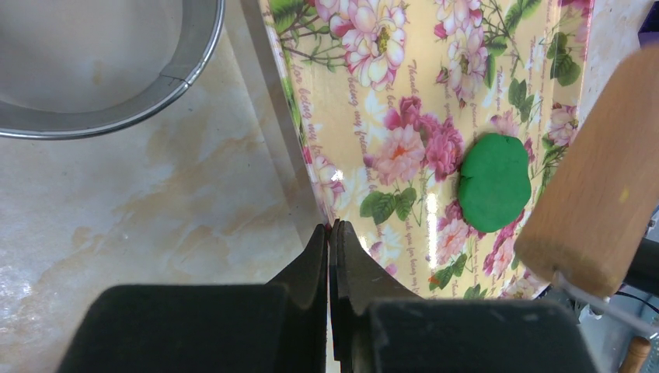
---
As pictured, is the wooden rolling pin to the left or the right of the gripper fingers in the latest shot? Right
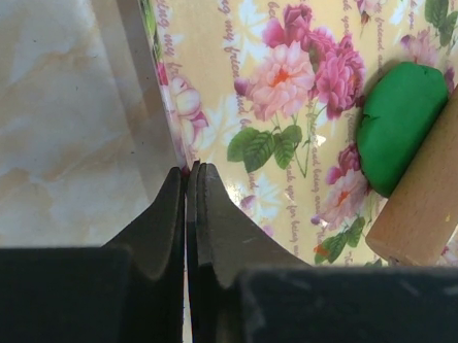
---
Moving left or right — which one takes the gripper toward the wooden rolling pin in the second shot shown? Right
